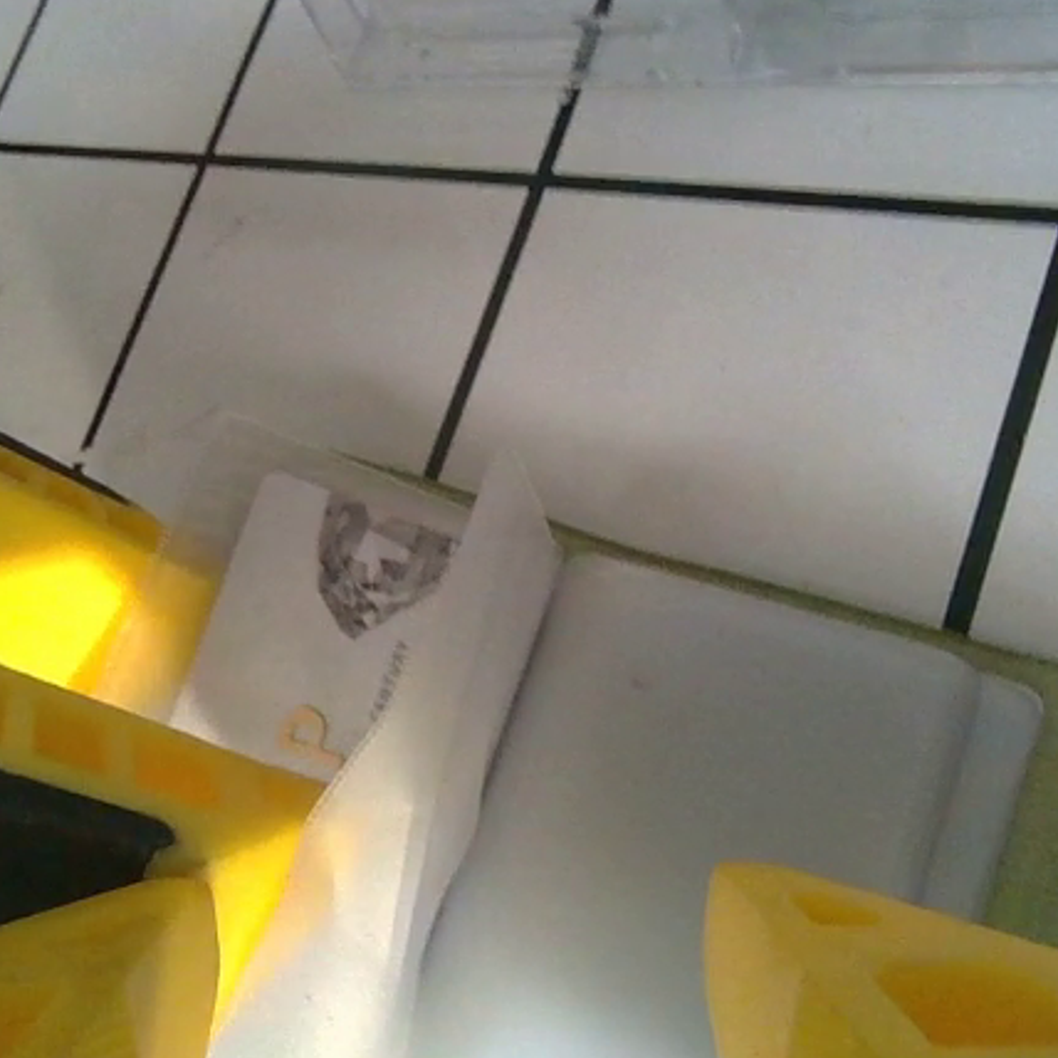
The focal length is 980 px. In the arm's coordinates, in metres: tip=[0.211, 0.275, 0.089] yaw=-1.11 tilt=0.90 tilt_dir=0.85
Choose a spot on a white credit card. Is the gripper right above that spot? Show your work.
White credit card: at (330, 582)
Going straight down, the gripper lands at: (646, 916)
Offset right in the picture: about -0.046 m
Offset up in the picture: about 0.056 m
Picture right, in the arm's axes = (cos(yaw), sin(yaw)) = (cos(-1.11), sin(-1.11)) = (0.445, -0.896)
Picture up, in the arm's axes = (-sin(yaw), cos(yaw)) = (0.896, 0.445)
Move = offset right * picture right + offset up * picture up = -0.046 * (0.445, -0.896) + 0.056 * (0.896, 0.445) = (0.030, 0.066) m
Target = tip + move = (0.211, 0.275) + (0.030, 0.066) = (0.241, 0.341) m
Length of the move = sqrt(0.030^2 + 0.066^2) = 0.072 m
Lined up (within 0.02 m)? 0.072 >= 0.02, so no
